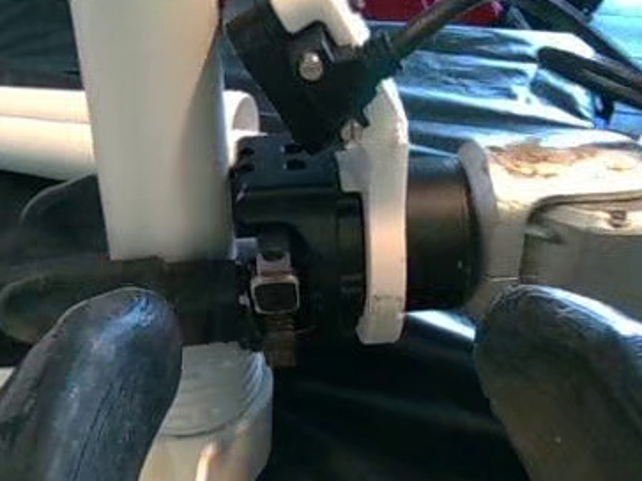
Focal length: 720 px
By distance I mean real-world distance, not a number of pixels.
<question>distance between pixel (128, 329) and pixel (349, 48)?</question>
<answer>roughly 11.6 cm</answer>
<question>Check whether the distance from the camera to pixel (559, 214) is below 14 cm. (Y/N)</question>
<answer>N</answer>
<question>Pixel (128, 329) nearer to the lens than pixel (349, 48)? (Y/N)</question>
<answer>Y</answer>
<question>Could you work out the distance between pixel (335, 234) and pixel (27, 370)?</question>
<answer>roughly 13.5 cm</answer>
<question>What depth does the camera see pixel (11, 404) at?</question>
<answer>roughly 6.7 cm</answer>
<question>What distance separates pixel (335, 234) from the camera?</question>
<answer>roughly 20.2 cm</answer>
